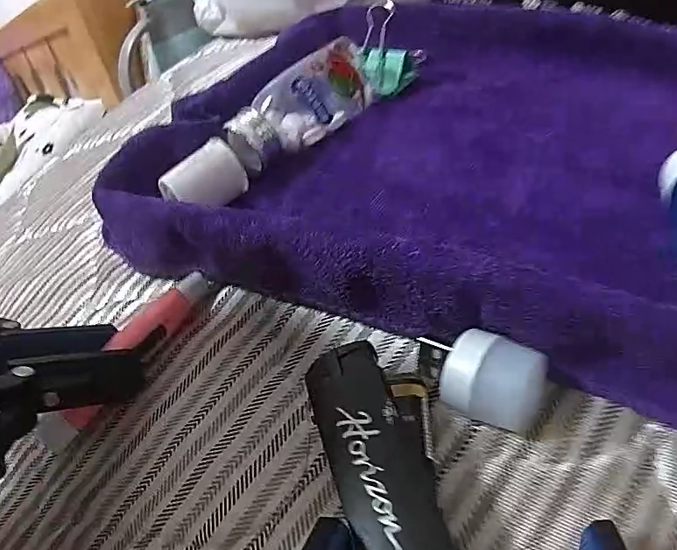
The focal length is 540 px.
camera depth of point (81, 460) = 17 cm.
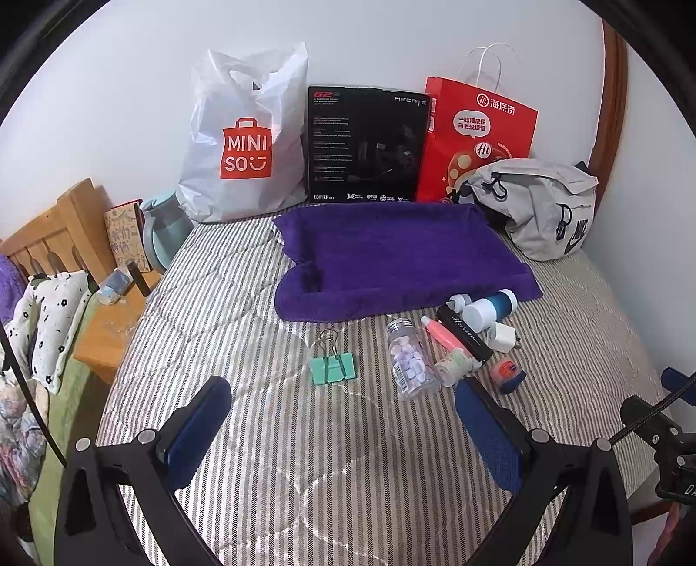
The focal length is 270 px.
camera depth of point (229, 431) = 21 cm.
